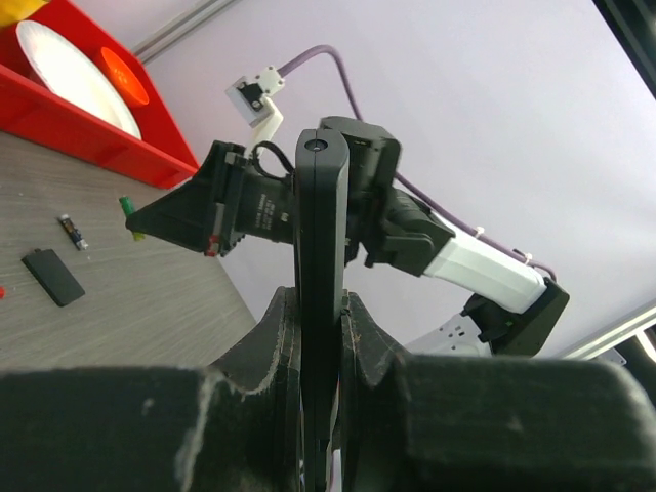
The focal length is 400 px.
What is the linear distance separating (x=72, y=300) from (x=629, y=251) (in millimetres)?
956

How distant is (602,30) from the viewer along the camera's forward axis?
2.631 ft

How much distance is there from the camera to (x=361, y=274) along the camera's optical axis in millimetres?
845

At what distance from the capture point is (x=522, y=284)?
1.509ft

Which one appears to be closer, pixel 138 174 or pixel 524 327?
pixel 524 327

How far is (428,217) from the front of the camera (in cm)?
39.4

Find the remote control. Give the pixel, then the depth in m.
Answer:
(321,231), 0.095 m

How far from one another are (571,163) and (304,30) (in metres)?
0.615

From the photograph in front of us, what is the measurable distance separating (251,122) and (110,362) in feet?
0.888

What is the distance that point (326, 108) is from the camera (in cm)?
84.1

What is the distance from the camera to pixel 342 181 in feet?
0.305

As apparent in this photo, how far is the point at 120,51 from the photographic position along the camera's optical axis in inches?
29.22

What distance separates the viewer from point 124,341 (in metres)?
0.428

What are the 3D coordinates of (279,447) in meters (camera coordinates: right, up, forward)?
(-0.008, -0.032, 0.064)

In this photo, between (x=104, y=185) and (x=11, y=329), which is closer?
(x=11, y=329)

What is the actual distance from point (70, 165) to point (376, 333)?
22.05 inches

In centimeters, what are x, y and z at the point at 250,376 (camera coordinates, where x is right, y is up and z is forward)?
(-1.4, -2.2, 7.0)

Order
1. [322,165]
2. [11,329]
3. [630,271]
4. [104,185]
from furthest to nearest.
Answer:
1. [630,271]
2. [104,185]
3. [11,329]
4. [322,165]
